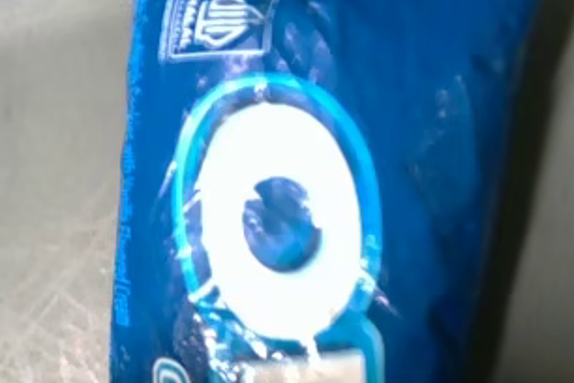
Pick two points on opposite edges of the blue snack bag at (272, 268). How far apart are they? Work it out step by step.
Real size ≈ 4.6 cm
Endpoints: (116, 262), (479, 277)
Apparent size = sqrt((479 - 116)^2 + (277 - 262)^2) = 363 px
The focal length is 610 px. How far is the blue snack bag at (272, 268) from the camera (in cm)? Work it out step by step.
Depth = focal length * real size / apparent size = 610 * 4.6 / 363 = 7.7 cm
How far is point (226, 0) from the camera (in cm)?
7.4
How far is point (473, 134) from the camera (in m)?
0.072
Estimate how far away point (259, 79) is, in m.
0.072
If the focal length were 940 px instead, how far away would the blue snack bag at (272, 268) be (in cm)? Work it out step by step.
Depth = focal length * real size / apparent size = 940 * 4.6 / 363 = 11.9 cm
